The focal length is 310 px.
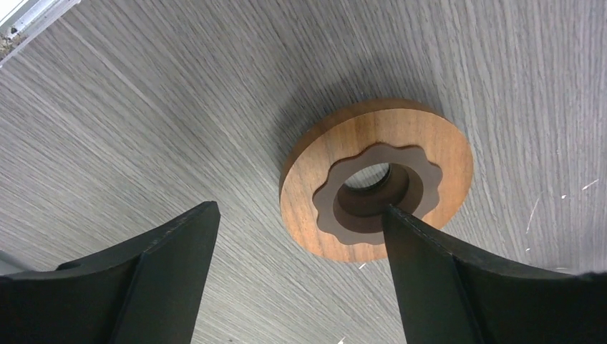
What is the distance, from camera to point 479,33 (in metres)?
0.141

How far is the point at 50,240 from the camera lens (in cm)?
18.2

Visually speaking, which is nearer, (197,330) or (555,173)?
(555,173)

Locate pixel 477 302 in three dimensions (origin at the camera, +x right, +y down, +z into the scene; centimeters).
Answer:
(3.9, 2.9, 6.9)

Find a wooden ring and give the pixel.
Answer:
(376, 180)

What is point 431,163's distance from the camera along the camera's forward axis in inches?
5.79

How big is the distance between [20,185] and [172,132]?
0.282 feet

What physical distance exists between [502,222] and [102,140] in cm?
25.8

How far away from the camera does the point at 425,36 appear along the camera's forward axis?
0.139 m

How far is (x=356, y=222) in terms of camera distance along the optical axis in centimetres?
17.1

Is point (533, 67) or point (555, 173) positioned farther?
point (555, 173)

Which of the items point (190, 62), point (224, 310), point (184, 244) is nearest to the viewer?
point (184, 244)

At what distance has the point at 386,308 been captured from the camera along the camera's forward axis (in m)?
0.274

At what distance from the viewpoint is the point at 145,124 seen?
147mm

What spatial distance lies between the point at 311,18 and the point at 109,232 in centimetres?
16.5

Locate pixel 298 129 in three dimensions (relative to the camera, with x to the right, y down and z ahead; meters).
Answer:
(-0.003, -0.023, 0.158)

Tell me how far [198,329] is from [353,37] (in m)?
0.250

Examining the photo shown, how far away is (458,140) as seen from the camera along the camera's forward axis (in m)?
0.142
